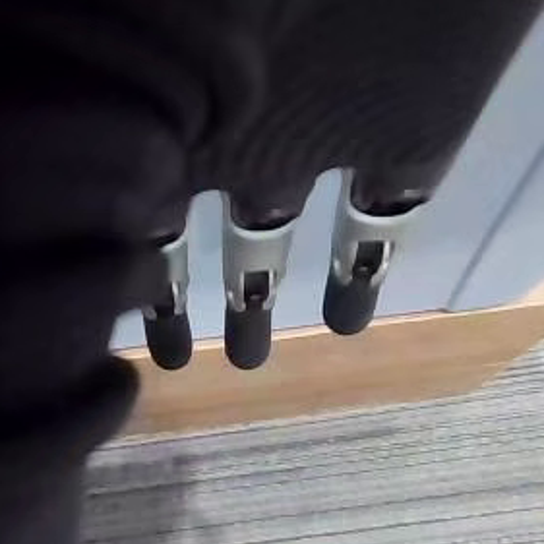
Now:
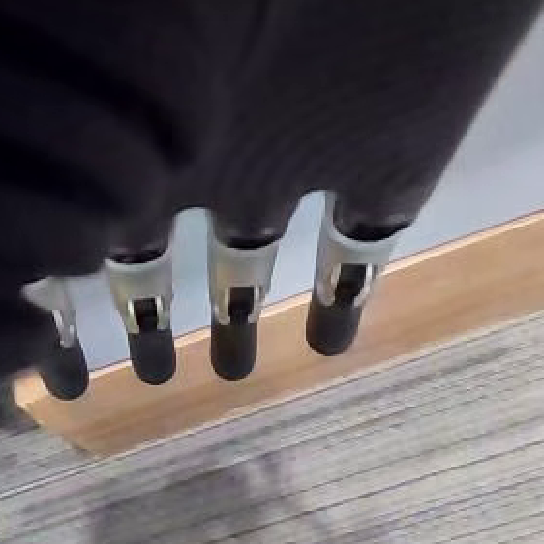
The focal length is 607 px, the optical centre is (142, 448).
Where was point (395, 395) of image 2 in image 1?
[287, 454]
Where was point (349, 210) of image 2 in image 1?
on the gripper
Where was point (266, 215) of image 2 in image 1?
on the gripper
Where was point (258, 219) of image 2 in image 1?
on the gripper
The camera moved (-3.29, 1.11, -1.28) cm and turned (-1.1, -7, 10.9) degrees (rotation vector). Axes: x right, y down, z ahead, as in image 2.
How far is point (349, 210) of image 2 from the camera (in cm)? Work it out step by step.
In image 1: it moves with the camera, so can't triangulate
Depth by eye: about 10.4 cm
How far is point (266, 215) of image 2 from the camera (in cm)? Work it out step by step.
In image 1: it moves with the camera, so can't triangulate
Depth by eye: about 10.2 cm
